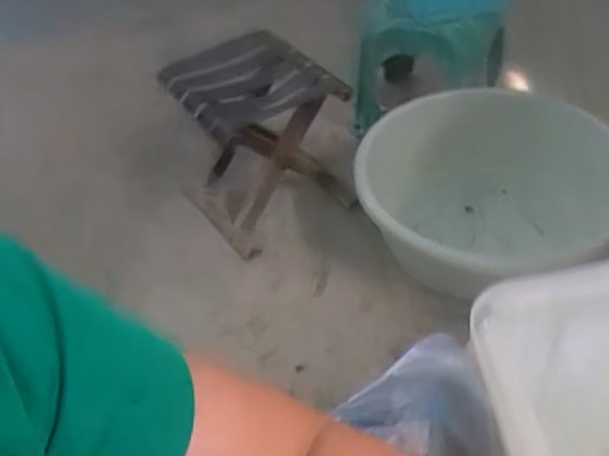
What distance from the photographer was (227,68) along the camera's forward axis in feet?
4.569

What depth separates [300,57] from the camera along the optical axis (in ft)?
4.470

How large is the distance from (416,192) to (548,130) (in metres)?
0.297

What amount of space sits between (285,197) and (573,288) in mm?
978

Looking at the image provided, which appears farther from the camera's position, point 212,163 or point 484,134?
point 212,163

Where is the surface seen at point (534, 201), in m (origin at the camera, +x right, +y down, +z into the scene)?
(0.478, -0.056, 1.351)

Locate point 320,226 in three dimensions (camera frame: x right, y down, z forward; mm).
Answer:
(36, -3, 1513)

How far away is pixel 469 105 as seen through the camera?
4.199 ft

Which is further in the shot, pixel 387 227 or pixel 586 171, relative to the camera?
pixel 586 171

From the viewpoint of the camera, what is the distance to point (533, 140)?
1281mm

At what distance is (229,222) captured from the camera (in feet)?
4.606

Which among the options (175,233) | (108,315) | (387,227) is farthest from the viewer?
(175,233)

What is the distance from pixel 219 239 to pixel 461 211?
0.538 meters

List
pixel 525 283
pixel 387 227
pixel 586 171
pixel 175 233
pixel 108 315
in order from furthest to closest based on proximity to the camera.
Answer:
pixel 175 233 → pixel 586 171 → pixel 387 227 → pixel 525 283 → pixel 108 315

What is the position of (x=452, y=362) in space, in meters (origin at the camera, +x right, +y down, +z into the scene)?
(0.139, 0.127, 0.611)

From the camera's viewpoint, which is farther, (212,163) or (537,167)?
(212,163)

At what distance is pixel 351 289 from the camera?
1.222m

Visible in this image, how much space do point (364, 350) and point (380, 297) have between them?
103 millimetres

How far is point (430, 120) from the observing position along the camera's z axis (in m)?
1.300

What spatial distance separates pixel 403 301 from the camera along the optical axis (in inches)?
46.08

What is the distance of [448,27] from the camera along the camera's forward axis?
1389 millimetres

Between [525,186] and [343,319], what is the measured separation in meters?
0.482

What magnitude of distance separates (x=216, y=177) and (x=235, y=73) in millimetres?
314
